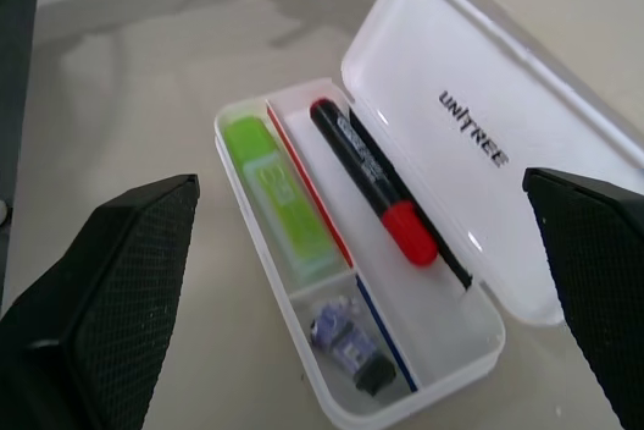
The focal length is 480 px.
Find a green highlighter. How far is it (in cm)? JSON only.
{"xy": [309, 247], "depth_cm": 25.5}
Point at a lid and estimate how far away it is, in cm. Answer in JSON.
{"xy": [466, 111], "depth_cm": 25.0}
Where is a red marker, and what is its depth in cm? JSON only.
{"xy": [395, 210], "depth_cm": 26.4}
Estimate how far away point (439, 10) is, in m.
0.260
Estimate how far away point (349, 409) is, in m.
0.203
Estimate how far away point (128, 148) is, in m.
0.316
